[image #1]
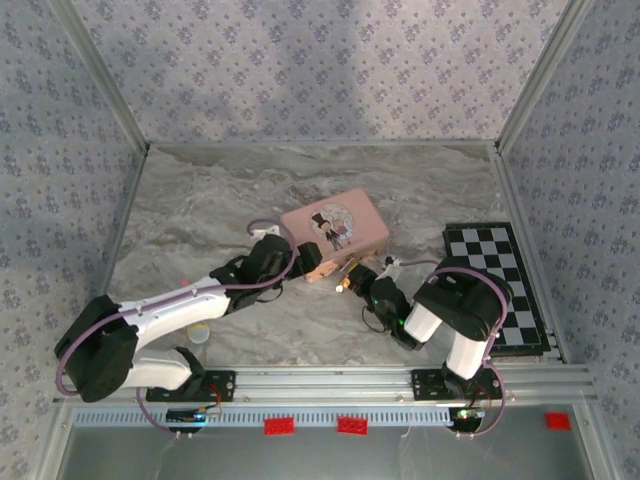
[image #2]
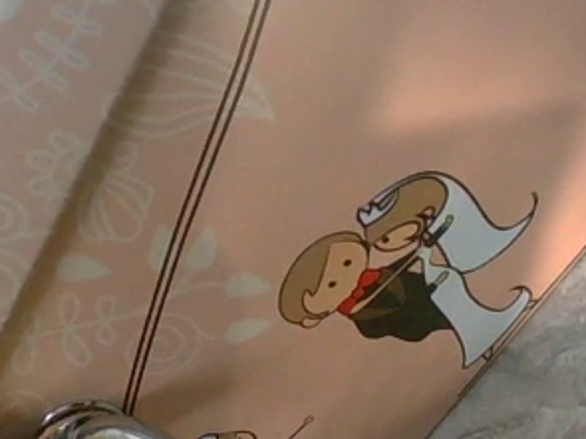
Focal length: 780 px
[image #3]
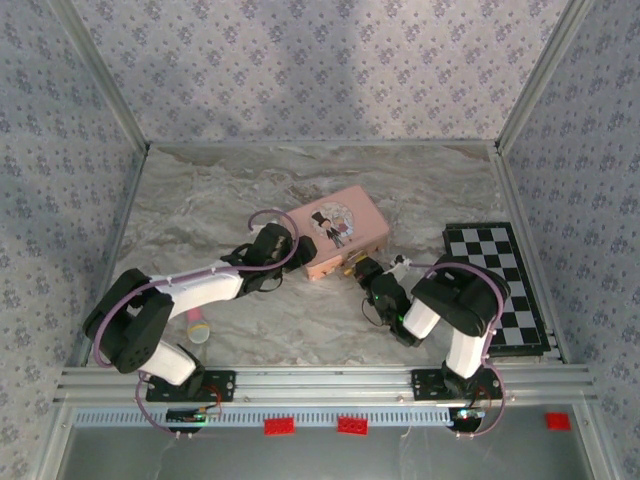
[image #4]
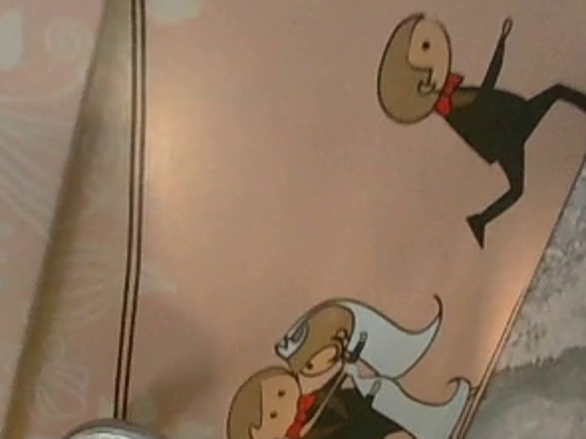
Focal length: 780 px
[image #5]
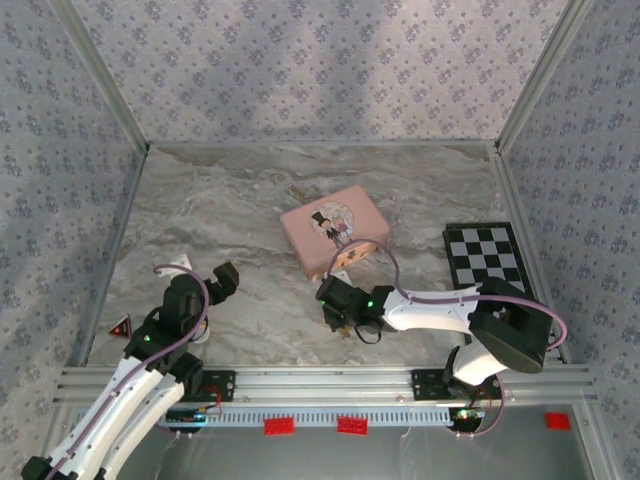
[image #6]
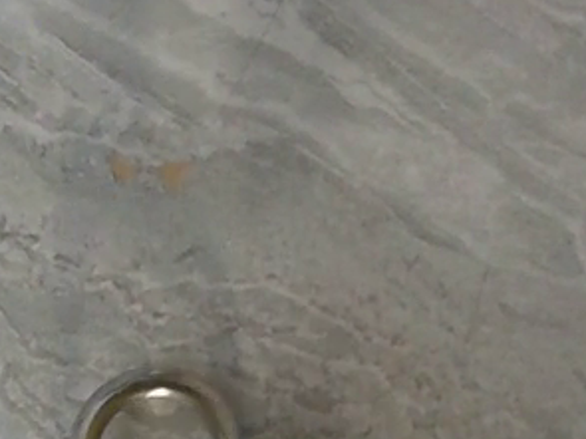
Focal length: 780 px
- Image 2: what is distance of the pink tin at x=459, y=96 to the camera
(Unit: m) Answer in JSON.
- {"value_m": 0.090}
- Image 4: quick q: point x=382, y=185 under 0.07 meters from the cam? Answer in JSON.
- {"value": false}
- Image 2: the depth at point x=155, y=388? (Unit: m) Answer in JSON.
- {"value_m": 0.095}
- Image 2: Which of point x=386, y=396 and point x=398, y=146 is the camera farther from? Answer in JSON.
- {"value": "point x=386, y=396"}
